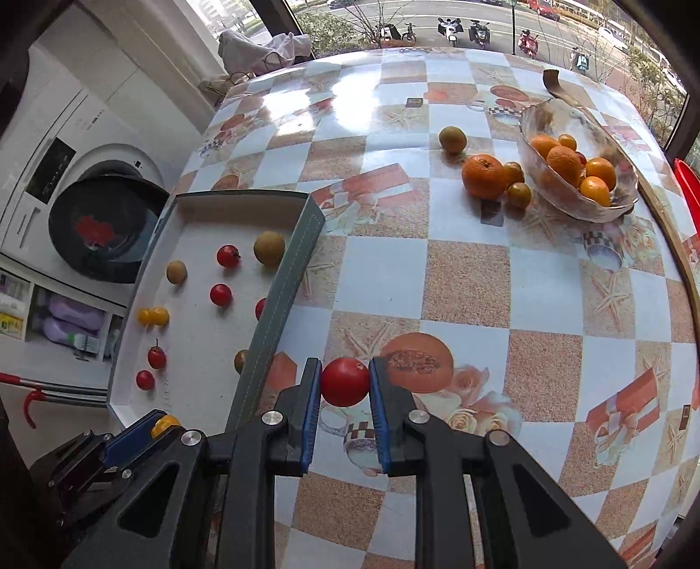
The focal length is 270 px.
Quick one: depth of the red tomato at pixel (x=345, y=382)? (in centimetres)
10.9 cm
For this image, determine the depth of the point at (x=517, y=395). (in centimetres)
14.6 cm
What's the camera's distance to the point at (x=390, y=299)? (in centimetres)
19.4 cm
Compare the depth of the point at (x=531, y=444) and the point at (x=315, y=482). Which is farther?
the point at (x=315, y=482)
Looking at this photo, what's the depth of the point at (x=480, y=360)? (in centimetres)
16.2 cm
